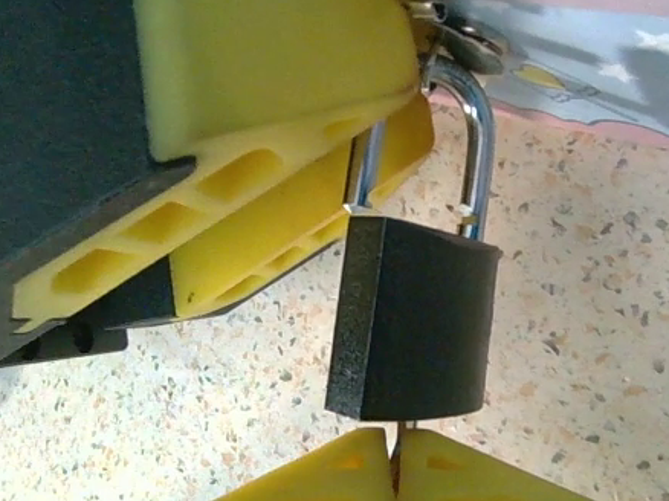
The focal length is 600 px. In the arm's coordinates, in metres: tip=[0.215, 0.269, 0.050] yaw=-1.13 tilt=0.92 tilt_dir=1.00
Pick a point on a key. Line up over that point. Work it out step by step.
Key: pixel (396, 460)
Going straight down, the gripper lands at: (512, 449)
Gap right in the picture ≈ 0.007 m, ignoring height (the point only appears left of the landing spot because of the viewpoint)
Gap up in the picture ≈ 0.002 m
Picture right, in the arm's axes = (cos(yaw), sin(yaw)) = (cos(-1.13), sin(-1.13)) = (0.427, -0.904)
Picture up, in the arm's axes = (-sin(yaw), cos(yaw)) = (0.904, 0.427)
Move = gap right * picture right + gap up * picture up = 0.007 * (0.427, -0.904) + 0.002 * (0.904, 0.427) = (0.005, -0.005) m
Target = tip + move = (0.215, 0.269) + (0.005, -0.005) = (0.220, 0.264) m
Length of the move = sqrt(0.005^2 + (-0.005)^2) = 0.007 m
Lined up to begin with (within 0.02 m)? 0.007 < 0.02, so yes
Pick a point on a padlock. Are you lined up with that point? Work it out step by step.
Padlock: pixel (411, 319)
Going straight down, the gripper lands at: (512, 449)
Gap right in the picture ≈ 0.009 m, ignoring height (the point only appears left of the landing spot because of the viewpoint)
Gap up in the picture ≈ 0.021 m
Picture right, in the arm's axes = (cos(yaw), sin(yaw)) = (cos(-1.13), sin(-1.13)) = (0.427, -0.904)
Picture up, in the arm's axes = (-sin(yaw), cos(yaw)) = (0.904, 0.427)
Move = gap right * picture right + gap up * picture up = 0.009 * (0.427, -0.904) + 0.021 * (0.904, 0.427) = (0.023, 0.001) m
Target = tip + move = (0.215, 0.269) + (0.023, 0.001) = (0.238, 0.270) m
Length of the move = sqrt(0.023^2 + 0.001^2) = 0.023 m
Lined up (within 0.02 m)? 0.023 >= 0.02, so no
